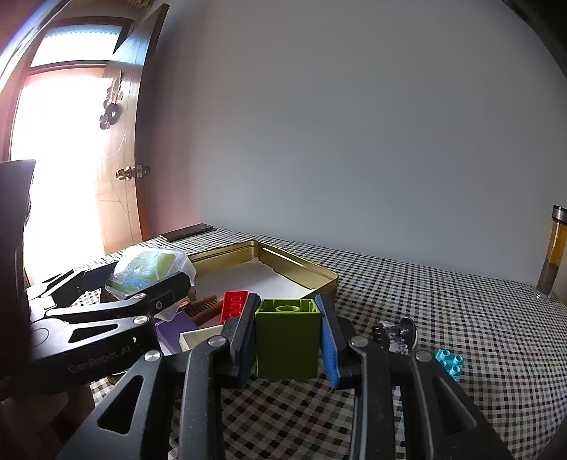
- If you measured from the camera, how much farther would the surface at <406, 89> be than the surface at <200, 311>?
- 3.3 inches
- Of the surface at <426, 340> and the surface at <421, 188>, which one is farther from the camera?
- The surface at <421, 188>
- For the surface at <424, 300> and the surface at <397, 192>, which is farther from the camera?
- The surface at <397, 192>
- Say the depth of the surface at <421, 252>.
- 16.4 inches
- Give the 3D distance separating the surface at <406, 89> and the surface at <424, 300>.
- 16.7 inches
